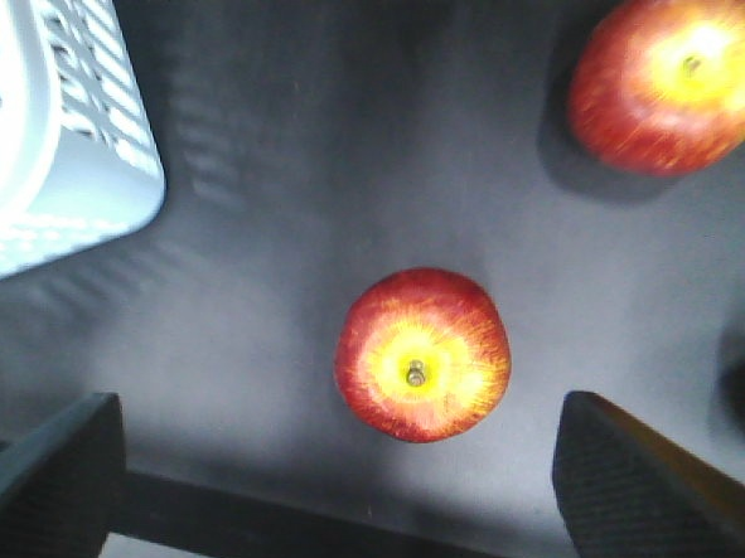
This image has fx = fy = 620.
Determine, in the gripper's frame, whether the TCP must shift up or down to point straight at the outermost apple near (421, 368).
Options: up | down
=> down
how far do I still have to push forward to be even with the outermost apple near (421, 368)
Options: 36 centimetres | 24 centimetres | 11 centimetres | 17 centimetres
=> 11 centimetres
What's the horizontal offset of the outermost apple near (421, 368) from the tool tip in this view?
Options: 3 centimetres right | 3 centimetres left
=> 3 centimetres right
